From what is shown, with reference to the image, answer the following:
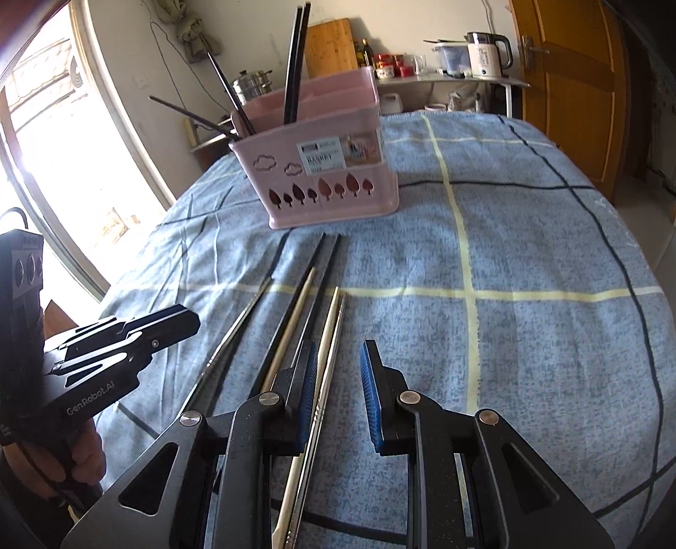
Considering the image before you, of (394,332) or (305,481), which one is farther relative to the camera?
(394,332)

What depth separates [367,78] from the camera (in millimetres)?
209

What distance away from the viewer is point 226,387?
0.551ft

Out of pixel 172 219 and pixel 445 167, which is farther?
pixel 172 219

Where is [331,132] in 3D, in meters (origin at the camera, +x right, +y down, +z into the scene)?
(-0.004, -0.127, 0.192)

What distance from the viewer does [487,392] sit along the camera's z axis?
0.12 metres

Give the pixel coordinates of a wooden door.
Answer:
[579,85]

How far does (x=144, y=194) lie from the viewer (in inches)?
47.82

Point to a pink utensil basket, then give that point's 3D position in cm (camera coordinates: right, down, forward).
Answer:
(330, 186), at (-0.6, -9.3, 23.8)

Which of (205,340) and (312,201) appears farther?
(312,201)

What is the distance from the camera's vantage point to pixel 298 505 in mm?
104

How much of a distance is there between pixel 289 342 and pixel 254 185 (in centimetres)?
16.9

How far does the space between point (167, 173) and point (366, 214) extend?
4.768ft

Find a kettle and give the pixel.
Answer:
(486,53)

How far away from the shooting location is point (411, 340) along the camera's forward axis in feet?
0.51

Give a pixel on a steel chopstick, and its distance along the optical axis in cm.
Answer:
(335, 338), 17.0 cm

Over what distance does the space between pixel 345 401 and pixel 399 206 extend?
0.615ft

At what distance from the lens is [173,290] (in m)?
0.26

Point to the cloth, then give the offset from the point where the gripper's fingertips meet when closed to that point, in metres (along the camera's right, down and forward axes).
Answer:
(528, 254), offset (0.152, -0.060, 0.036)

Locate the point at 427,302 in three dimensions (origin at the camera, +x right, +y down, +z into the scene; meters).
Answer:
(0.062, 0.013, 0.168)

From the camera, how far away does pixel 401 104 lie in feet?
3.90

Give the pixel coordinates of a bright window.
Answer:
(55, 148)

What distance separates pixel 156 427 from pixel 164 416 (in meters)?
0.01
